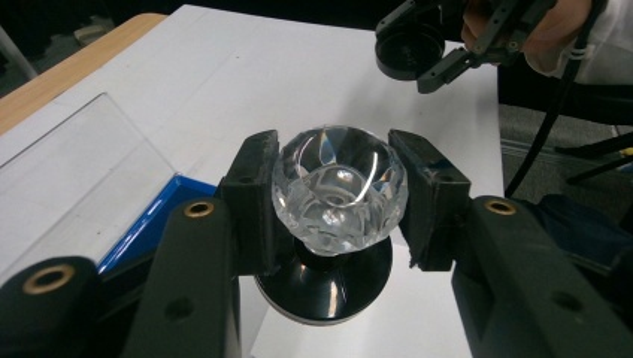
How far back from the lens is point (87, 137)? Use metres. Around 0.223 metres.
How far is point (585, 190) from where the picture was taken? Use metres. Its depth is about 1.129 metres.
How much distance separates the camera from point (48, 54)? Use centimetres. About 177.0 centimetres from the camera.
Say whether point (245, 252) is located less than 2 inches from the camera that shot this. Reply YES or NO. NO
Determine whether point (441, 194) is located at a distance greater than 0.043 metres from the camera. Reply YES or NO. YES
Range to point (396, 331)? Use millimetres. Maybe 212 millimetres.
